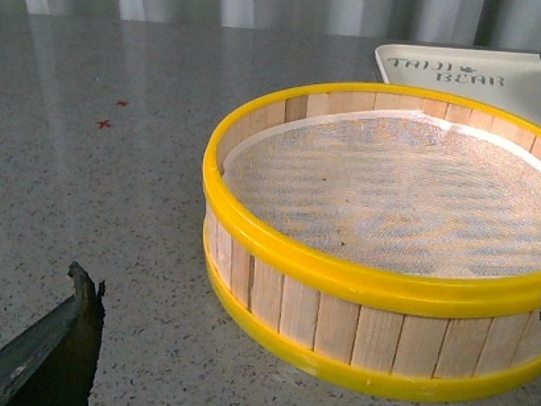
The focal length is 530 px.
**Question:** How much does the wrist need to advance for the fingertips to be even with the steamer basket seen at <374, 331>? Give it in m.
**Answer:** About 0.082 m, forward only.

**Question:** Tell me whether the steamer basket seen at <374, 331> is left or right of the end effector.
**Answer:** Should be right.

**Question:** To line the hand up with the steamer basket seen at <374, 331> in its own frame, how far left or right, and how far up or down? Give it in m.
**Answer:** It's 0.034 m to the right and 0.088 m down.

